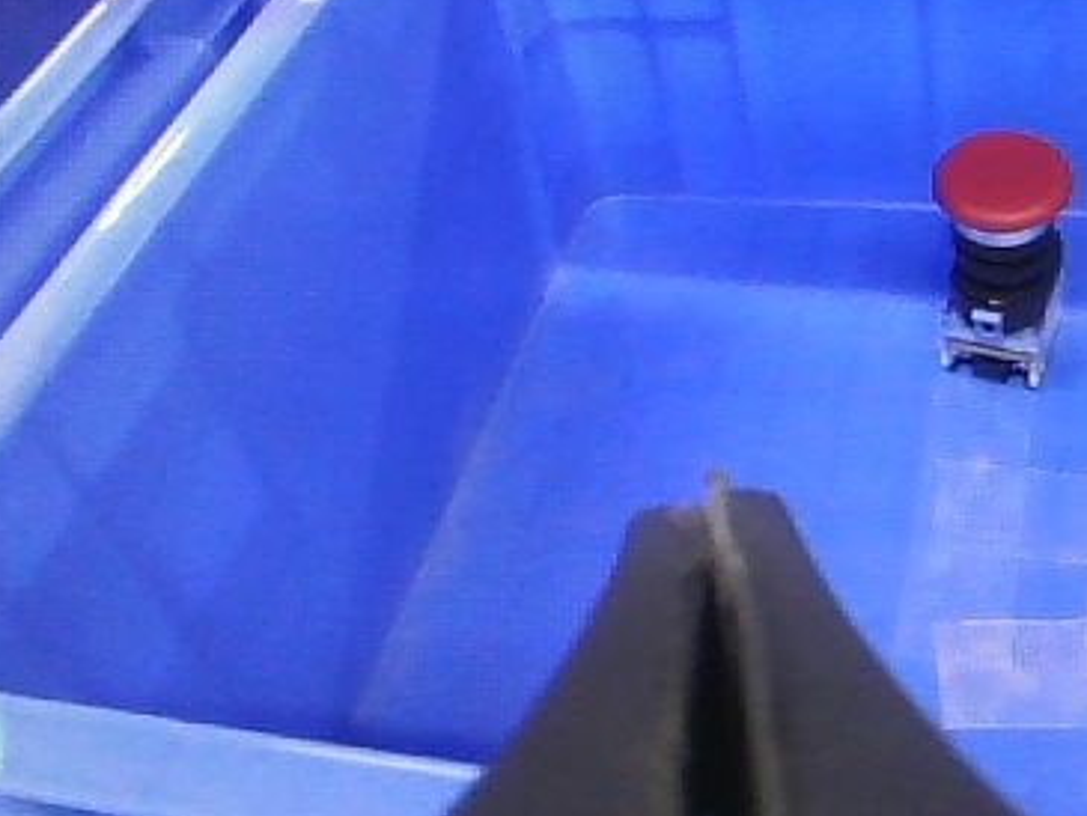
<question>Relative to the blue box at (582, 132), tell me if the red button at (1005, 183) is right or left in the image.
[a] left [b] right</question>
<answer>b</answer>
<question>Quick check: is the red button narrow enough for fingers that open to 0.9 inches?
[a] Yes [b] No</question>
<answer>b</answer>
